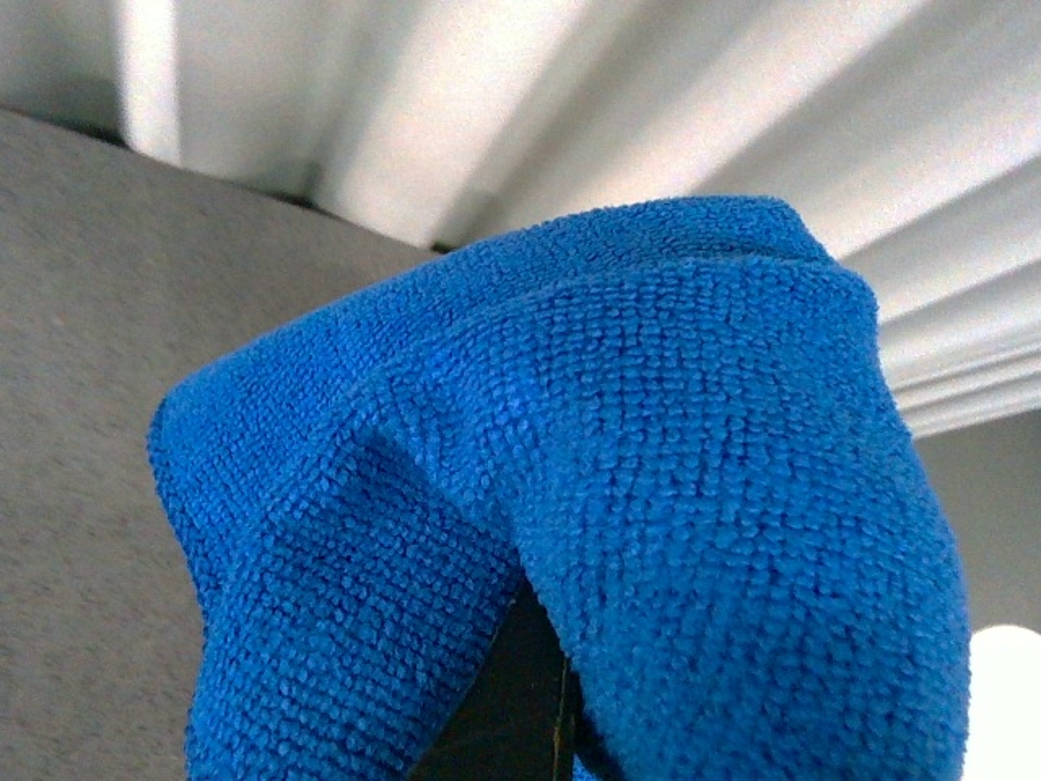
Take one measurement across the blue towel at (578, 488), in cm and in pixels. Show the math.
Physical size ≈ 11.9 cm
Edge pixels: (158, 488), (931, 488)
Size in pixels = 931 - 158 = 773 px
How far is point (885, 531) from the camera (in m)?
0.067
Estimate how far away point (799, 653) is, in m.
0.061
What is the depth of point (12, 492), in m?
0.383
